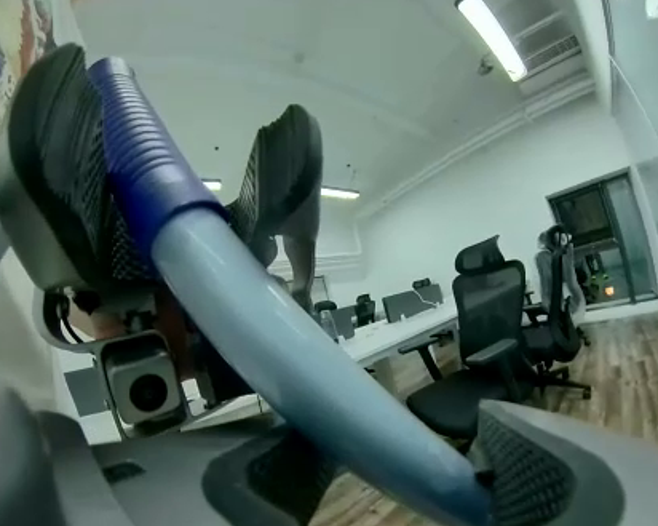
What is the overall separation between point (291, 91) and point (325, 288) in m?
3.691

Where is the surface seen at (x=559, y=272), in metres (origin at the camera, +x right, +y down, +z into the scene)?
(1.320, 0.025, 0.982)

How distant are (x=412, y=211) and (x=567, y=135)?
2848 mm

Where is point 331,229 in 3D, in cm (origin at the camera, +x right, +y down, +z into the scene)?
(3.9, -72.1, 528.5)

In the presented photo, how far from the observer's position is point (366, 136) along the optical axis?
3.622 m

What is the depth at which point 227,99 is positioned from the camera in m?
2.667

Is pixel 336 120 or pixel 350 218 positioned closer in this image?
pixel 336 120

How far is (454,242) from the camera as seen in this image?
3.634 m

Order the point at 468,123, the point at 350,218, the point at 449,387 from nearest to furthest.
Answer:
1. the point at 449,387
2. the point at 468,123
3. the point at 350,218

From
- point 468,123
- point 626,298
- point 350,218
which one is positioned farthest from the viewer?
point 350,218

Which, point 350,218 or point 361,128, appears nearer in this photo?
point 361,128

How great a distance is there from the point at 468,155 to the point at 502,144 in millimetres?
568

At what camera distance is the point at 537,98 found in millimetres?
2037

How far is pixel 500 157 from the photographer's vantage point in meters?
2.835

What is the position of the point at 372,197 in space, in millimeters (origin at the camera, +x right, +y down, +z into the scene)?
(888, -1409, 5049)

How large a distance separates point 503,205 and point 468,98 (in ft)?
5.521

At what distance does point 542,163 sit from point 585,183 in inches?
25.78

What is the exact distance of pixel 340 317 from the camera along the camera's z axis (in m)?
1.781

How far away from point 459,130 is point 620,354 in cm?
373.1

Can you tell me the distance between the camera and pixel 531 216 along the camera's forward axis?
2.571m

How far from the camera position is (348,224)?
5506 millimetres

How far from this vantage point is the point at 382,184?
15.671ft

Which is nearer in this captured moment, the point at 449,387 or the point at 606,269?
the point at 449,387
